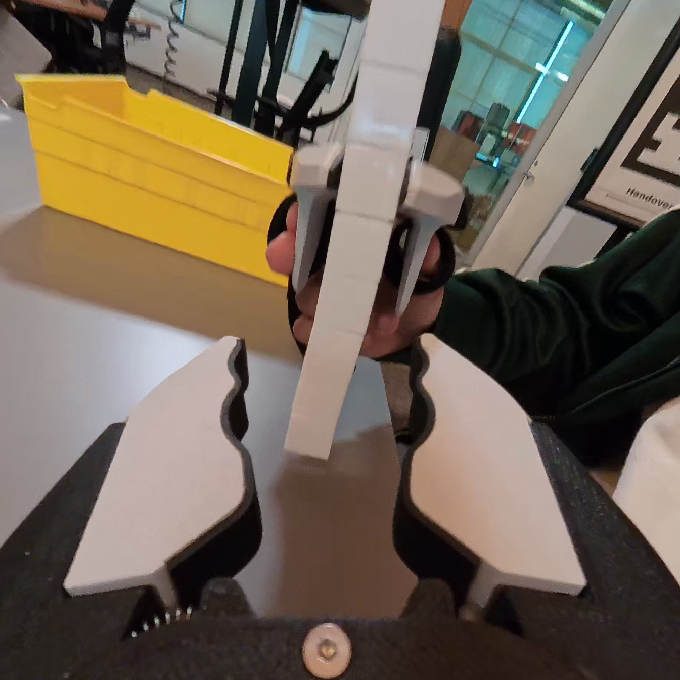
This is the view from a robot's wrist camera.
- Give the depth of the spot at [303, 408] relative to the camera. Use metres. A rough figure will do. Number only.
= 0.17
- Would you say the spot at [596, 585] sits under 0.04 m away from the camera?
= No.
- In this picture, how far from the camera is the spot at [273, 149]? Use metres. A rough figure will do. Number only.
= 0.55
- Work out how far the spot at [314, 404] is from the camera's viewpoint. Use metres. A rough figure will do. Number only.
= 0.17
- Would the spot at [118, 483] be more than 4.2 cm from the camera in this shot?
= Yes.
